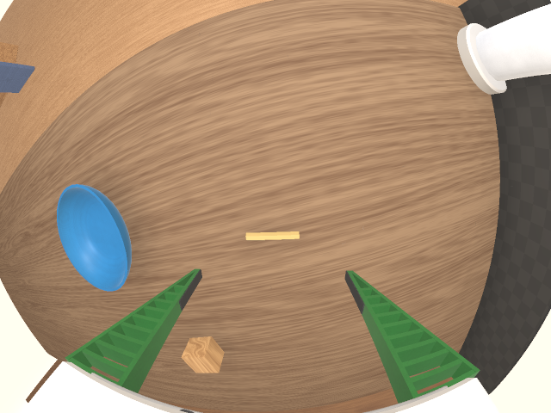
Input: What depth would a depth sensor at the camera report for the bowl at (94, 237)?
A) 20.4cm B) 36.0cm C) 63.4cm
Output: A)
Input: distance camera the cube at (203, 354)
A) 9.6cm B) 20.8cm C) 30.7cm D) 14.1cm
Output: B)
Input: Estimate the camera's range to point (156, 182).
A) 18.8cm B) 50.0cm C) 30.6cm D) 11.5cm
Output: A)
Input: Given point (357, 364) and point (180, 42), return the one farther from the camera.
A) point (357, 364) B) point (180, 42)
Output: A)
Input: how far away is point (327, 213) from the camera in this shot
A) 19.0cm B) 41.1cm C) 8.8cm
Output: A)
